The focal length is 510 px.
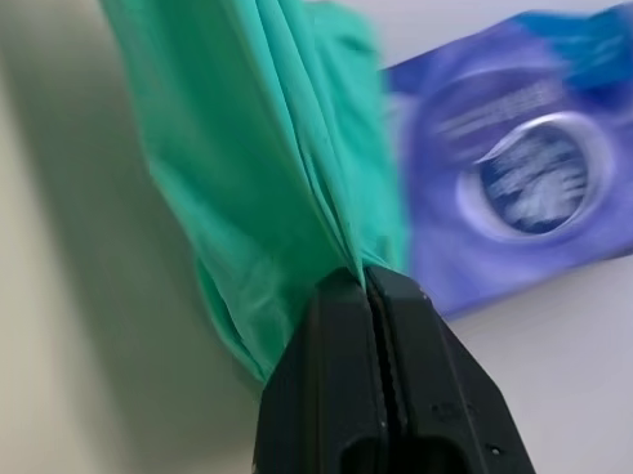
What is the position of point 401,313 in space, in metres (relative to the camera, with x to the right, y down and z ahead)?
(0.013, 0.011, 0.075)

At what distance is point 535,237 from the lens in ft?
1.355

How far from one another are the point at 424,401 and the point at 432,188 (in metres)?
0.380

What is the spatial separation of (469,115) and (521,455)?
417mm

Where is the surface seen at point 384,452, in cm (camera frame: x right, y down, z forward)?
(0.8, 2.6, 6.1)

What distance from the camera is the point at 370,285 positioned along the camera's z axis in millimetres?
85

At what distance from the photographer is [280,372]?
0.071m

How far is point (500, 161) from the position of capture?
0.429 metres

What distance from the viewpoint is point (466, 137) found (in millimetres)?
437

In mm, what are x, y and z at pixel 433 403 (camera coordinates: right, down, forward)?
(14, 21, 63)

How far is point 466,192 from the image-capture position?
1.396 ft

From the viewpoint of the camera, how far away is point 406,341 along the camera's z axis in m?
0.070

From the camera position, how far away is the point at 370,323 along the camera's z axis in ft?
0.248

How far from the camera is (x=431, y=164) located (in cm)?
43.4
